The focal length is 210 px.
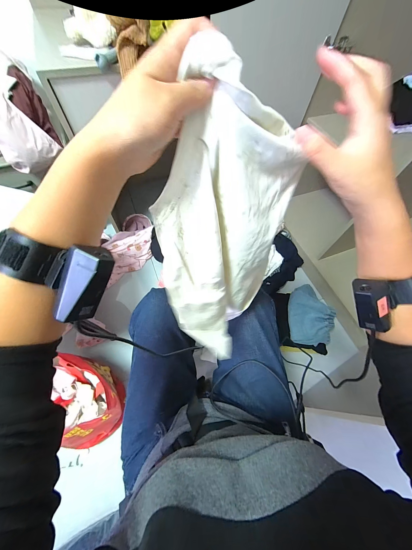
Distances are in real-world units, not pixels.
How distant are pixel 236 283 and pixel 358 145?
9.59 inches

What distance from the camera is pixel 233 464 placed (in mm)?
227

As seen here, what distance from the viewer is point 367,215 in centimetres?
21.8

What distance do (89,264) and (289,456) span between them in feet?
0.916

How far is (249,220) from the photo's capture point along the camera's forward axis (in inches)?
10.95

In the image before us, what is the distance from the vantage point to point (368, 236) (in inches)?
9.24

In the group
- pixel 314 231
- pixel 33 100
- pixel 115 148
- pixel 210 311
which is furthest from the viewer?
pixel 314 231

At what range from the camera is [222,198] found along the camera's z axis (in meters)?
0.261

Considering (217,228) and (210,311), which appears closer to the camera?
(217,228)

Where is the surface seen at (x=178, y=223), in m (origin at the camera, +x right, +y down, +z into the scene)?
(-0.035, -0.066, 0.270)

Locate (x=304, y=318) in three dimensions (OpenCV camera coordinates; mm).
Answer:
(442, 195, 937)

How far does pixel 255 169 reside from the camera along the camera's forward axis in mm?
246

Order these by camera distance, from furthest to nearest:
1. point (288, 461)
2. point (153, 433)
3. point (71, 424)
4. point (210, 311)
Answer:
point (71, 424) > point (153, 433) > point (210, 311) > point (288, 461)

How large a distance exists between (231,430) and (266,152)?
0.438 m

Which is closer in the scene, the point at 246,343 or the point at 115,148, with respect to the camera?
the point at 115,148

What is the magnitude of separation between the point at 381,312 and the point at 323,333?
76.4 cm

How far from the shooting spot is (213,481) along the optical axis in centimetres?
20.5

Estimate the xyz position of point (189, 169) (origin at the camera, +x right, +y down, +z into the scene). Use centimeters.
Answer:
(-1.9, -11.8, 23.6)

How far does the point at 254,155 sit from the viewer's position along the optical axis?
233 mm

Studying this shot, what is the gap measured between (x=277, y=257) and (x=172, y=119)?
107.8cm

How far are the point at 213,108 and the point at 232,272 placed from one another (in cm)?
22.4

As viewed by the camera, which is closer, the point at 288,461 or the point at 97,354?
the point at 288,461

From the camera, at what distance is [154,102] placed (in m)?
0.161
